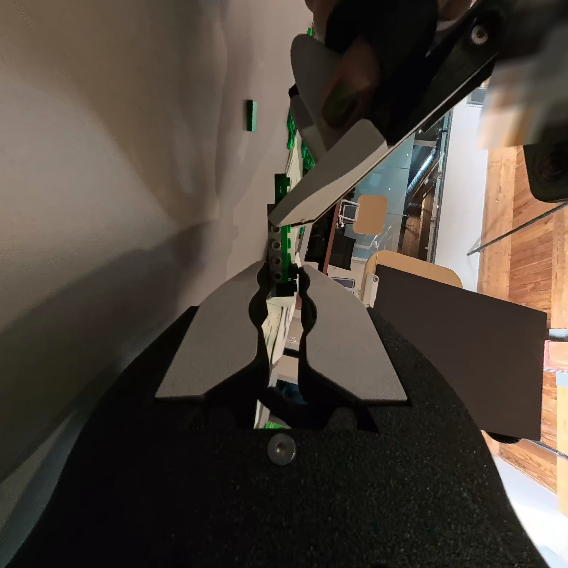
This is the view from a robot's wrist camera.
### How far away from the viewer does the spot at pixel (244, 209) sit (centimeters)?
Approx. 17.5 centimeters.

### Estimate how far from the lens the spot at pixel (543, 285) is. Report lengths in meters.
Approx. 3.027 meters.

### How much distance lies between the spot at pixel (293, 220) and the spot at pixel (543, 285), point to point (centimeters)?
Approx. 439.4 centimeters.

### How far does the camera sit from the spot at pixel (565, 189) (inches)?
Approx. 4.8 inches.

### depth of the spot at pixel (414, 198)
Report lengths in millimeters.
Approx. 4256 millimeters.

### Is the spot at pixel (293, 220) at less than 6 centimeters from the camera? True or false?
False.

